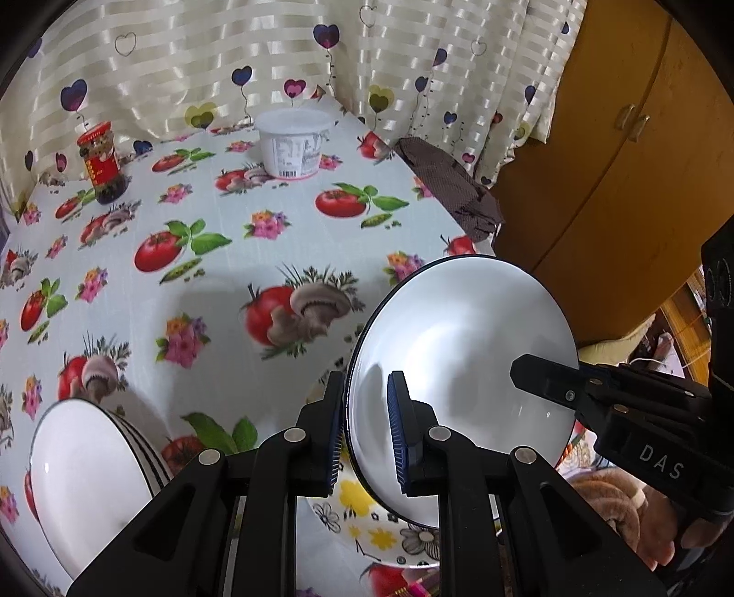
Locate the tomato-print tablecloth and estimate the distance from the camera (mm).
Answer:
(220, 285), 261 mm

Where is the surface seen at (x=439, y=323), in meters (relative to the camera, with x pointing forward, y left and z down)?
(0.142, -0.038, 0.007)

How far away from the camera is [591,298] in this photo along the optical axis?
72.1 cm

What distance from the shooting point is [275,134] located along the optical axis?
30.8 centimetres

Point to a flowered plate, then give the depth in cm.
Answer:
(367,537), 13.5 cm

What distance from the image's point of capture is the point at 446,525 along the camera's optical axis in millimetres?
49

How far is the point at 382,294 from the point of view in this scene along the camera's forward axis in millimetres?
290

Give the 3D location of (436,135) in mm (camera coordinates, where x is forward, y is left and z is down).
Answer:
(748, -225, -543)

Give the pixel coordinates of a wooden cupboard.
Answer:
(620,161)

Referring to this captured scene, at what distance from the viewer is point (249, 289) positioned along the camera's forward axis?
0.869ft

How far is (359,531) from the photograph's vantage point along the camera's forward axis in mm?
139

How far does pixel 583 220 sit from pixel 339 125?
2.514 ft

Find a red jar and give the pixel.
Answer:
[102,161]

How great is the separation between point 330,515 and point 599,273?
970 mm

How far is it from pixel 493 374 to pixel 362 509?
12.9cm

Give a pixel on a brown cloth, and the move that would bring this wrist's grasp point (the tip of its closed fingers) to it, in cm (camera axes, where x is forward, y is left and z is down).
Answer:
(454,188), offset (51.9, -22.9, -34.0)

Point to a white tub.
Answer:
[294,143]

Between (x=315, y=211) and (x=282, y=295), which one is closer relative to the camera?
(x=282, y=295)

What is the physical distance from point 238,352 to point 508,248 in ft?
3.37

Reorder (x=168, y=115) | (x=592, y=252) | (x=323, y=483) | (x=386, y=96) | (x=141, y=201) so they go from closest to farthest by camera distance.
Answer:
(x=323, y=483) → (x=141, y=201) → (x=168, y=115) → (x=386, y=96) → (x=592, y=252)

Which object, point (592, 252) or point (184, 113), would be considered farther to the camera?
point (592, 252)

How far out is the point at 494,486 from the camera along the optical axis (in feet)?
0.20

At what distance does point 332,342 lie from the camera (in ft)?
0.82
